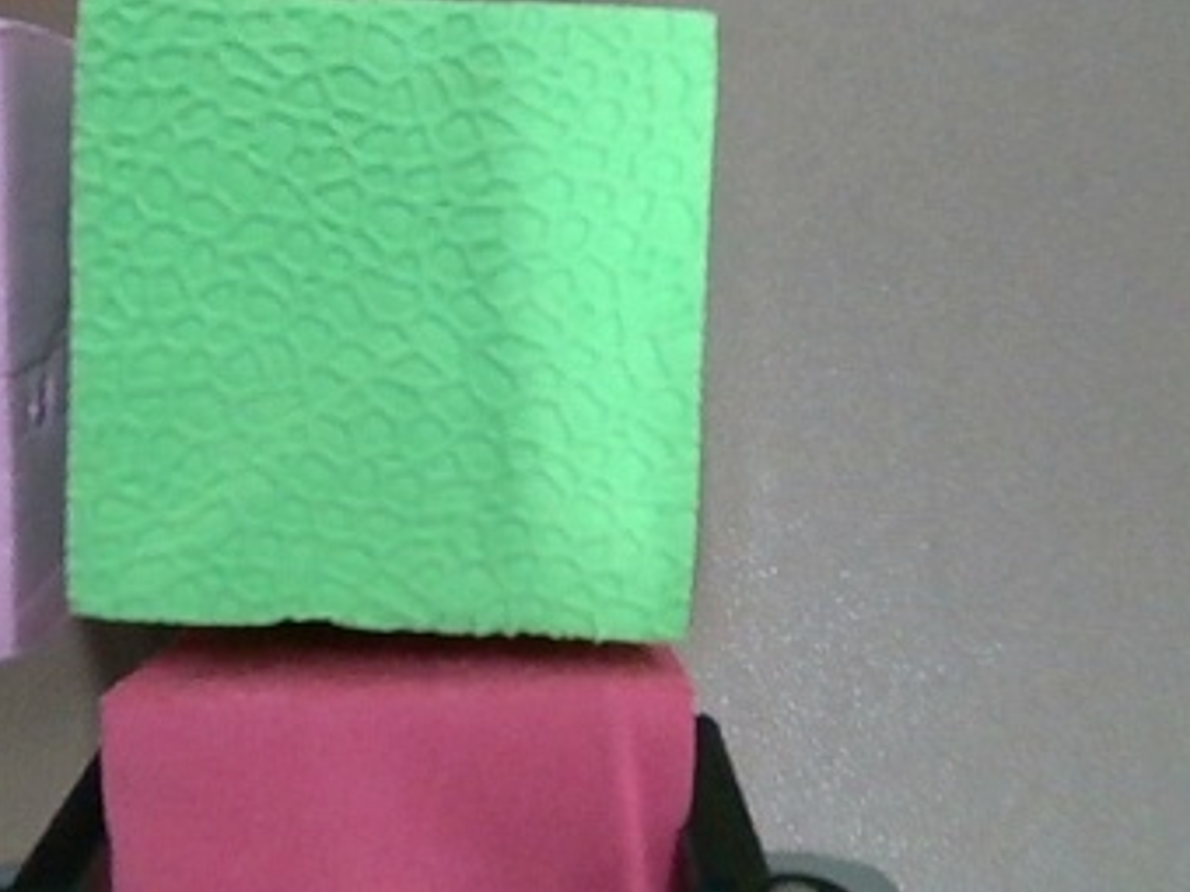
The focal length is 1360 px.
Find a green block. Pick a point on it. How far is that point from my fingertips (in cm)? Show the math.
Where the fingertips would meet: pixel (415, 774), depth: about 16.4 cm
Green block: pixel (393, 232), depth: about 13.0 cm
Forward = object depth - fingertip depth = 13.0 - 16.4 = -3.4 cm
Right of the fingertips: about 0.0 cm
Down from the fingertips: about -6.4 cm
Distance = sqrt(forward^2 + right^2 + down^2) = sqrt((-3.4)^2 + 0.0^2 + (-6.4)^2) = 7.2 cm
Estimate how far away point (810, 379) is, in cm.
19.1
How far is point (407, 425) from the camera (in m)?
0.131
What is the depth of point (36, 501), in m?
0.137
